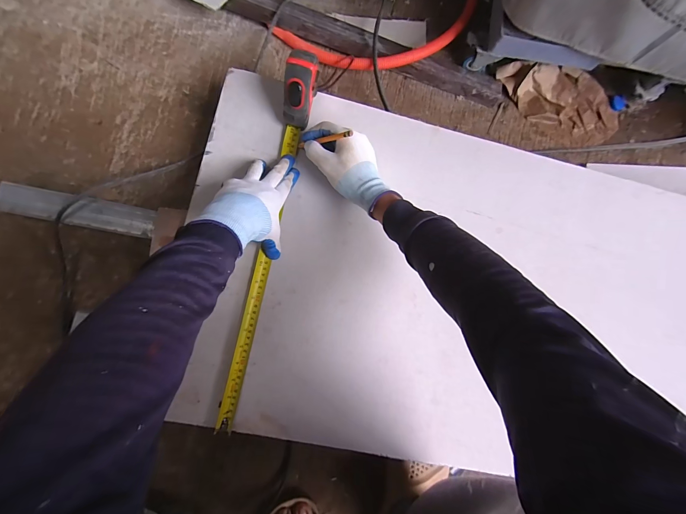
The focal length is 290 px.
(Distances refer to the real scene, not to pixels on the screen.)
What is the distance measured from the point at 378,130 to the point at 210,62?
14.88 inches

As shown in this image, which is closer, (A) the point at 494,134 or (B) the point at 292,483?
(B) the point at 292,483

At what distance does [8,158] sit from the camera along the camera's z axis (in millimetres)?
539

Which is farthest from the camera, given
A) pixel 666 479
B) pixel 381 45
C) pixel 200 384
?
pixel 381 45

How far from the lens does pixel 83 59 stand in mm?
559

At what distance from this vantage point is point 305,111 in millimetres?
463

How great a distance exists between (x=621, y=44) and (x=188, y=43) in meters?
0.785

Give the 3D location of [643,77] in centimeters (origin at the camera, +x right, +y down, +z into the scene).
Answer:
(62.7, -37.4, 60.8)

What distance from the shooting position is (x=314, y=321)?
1.531 ft

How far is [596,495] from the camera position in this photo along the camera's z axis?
0.500 feet

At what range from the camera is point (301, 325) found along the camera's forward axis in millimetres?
463

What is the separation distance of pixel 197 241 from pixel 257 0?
0.584 m

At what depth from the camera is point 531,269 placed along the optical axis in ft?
1.680

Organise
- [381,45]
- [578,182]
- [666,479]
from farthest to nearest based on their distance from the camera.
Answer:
[381,45]
[578,182]
[666,479]

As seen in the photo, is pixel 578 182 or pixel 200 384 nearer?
pixel 200 384

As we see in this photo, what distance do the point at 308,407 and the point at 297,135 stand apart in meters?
0.440

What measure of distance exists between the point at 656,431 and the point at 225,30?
2.708ft

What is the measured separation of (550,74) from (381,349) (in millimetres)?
659

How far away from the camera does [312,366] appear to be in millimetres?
458

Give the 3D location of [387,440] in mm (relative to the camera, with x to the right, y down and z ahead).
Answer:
(70, 289, 457)

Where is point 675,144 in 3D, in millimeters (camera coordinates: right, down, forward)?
(742, -252, 650)

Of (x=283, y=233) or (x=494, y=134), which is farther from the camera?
(x=494, y=134)

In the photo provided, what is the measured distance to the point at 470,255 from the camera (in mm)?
307
